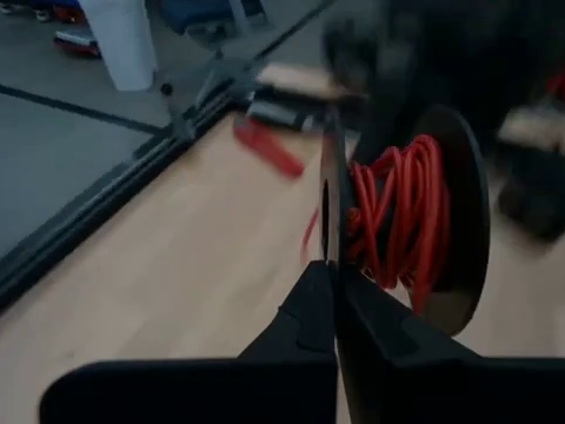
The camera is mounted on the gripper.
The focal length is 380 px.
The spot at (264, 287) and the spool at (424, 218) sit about 27.9 cm from each other.
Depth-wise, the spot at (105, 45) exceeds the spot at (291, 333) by 216.3 cm.
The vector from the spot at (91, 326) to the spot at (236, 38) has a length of 182.6 cm.
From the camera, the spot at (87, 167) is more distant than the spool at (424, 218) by 173.3 cm.
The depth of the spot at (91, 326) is 35.1 cm.
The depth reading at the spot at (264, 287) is 37.3 cm.
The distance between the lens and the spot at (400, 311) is 7.2 cm.
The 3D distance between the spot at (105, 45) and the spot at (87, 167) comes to 84.4 cm.
